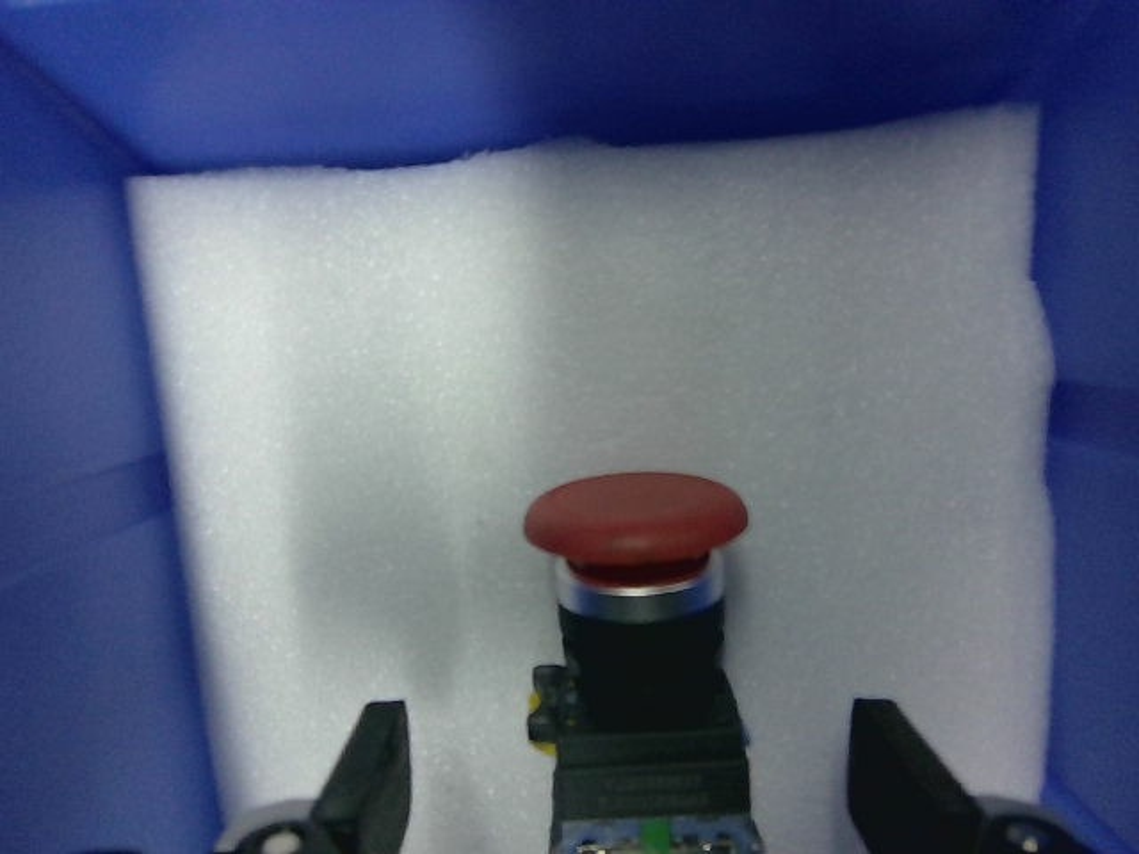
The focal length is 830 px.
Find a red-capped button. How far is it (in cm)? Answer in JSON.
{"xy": [654, 520], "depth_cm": 13.1}
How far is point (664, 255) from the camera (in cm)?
15.6
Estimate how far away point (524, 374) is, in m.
0.160
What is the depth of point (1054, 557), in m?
0.160
